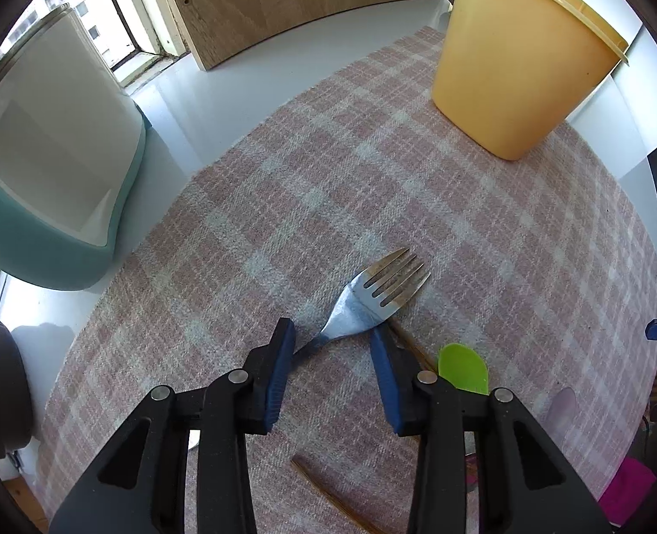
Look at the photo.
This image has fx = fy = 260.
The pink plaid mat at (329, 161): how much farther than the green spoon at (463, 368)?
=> 1.8 inches
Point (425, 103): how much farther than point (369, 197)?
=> 0.9 inches
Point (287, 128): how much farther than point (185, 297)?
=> 1.1 inches
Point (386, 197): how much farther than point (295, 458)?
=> 1.4 inches
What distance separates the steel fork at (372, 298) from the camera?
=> 4.7 inches
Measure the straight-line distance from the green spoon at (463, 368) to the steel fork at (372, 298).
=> 2.2 inches
